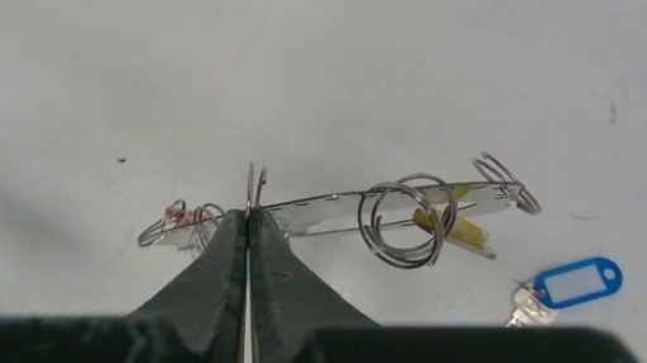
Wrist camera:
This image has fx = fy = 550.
Is the width of the blue-tagged key at (587, 279) larger than 5 cm? Return a boolean.

False

Would the blue-tagged key at (587, 279) have to shift to the right or to the left to be centred horizontally in the shot?

left

